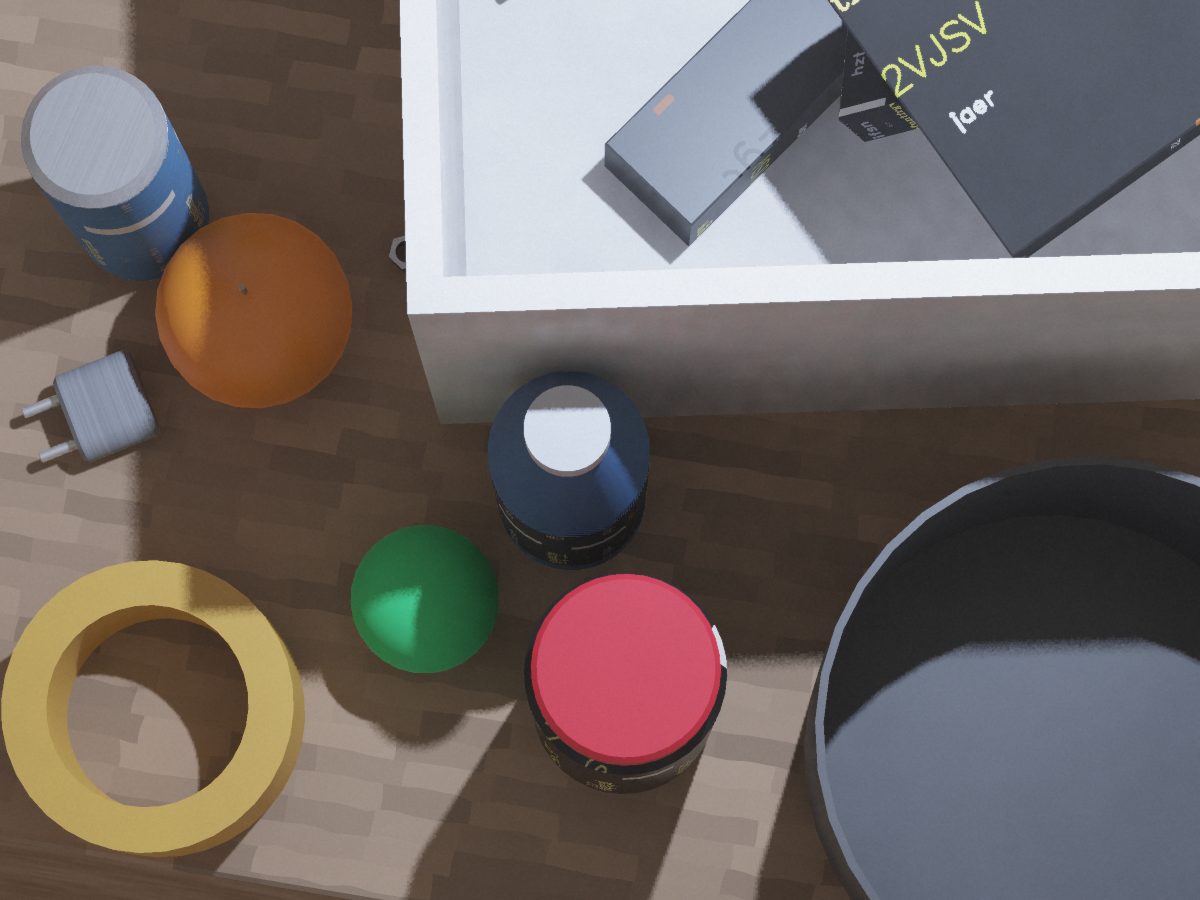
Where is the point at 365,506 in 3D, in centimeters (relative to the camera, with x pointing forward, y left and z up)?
(129.2, 9.2, -2.2)

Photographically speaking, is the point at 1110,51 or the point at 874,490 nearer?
the point at 1110,51

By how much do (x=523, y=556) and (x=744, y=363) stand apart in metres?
0.149

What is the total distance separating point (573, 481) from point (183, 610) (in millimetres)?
179

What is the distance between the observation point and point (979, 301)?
109.0 cm

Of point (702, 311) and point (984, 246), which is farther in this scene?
point (984, 246)

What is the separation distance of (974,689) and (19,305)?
0.407m

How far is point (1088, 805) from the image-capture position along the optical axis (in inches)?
49.96

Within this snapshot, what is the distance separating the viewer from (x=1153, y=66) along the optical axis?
3.771 feet

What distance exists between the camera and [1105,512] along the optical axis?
126.9 cm

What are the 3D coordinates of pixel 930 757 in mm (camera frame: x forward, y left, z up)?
(1272, -128, -119)

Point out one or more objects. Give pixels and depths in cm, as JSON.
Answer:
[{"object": "jar", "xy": [625, 681], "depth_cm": 112.9}, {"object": "ball", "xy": [424, 599], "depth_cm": 122.9}]

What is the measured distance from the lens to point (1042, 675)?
4.189 feet

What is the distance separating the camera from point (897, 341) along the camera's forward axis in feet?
3.793

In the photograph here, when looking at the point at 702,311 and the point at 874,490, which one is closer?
the point at 702,311

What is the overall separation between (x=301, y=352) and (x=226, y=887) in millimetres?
861

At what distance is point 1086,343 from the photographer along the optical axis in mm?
1172

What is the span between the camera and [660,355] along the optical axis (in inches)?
45.96
